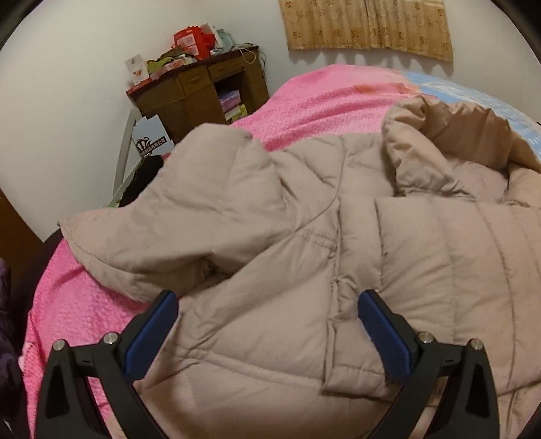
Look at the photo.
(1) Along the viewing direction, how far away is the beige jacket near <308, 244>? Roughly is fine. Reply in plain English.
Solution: Estimated at 11 cm.
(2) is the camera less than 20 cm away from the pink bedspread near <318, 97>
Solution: No
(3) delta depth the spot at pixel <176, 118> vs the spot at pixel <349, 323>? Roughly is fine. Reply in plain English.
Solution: Around 112 cm deeper.
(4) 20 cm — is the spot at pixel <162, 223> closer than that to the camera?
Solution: Yes
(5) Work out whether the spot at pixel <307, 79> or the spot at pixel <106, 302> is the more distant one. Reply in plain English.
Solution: The farther one is the spot at pixel <307, 79>.
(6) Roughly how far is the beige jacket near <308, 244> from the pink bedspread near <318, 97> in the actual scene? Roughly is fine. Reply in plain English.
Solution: I'd say 36 cm.
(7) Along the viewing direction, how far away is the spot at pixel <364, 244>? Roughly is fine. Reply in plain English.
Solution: The depth is 11 cm.
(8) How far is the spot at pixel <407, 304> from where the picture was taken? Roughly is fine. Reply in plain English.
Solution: About 8 cm.
